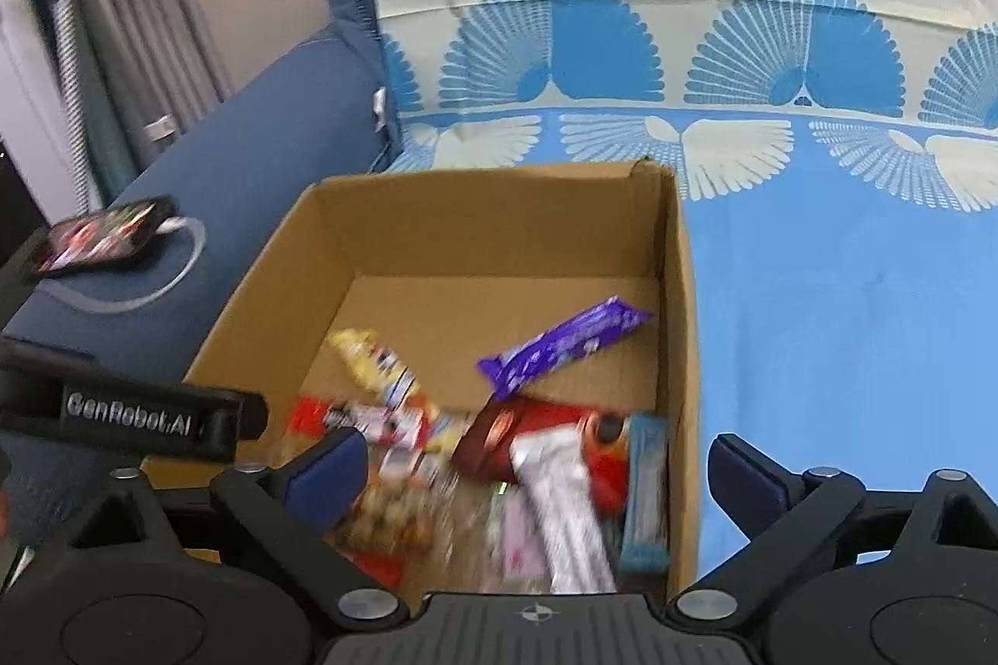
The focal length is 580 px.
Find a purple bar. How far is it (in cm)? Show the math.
Pixel: (566, 351)
Endpoints: (488, 382), (639, 309)
Apparent span = sqrt((639 - 488)^2 + (382 - 309)^2) = 168 px
Physical span: about 11.3 cm
Depth = focal length * physical span / apparent span = 580 * 11.3 / 168 = 39.0 cm
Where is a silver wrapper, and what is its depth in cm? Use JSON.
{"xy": [563, 502], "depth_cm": 29.2}
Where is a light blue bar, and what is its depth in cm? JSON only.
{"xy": [642, 493], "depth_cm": 30.0}
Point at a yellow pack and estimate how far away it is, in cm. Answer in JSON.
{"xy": [374, 360], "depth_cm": 38.9}
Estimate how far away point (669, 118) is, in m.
0.639
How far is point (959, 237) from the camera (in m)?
0.446
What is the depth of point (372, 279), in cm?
48.6
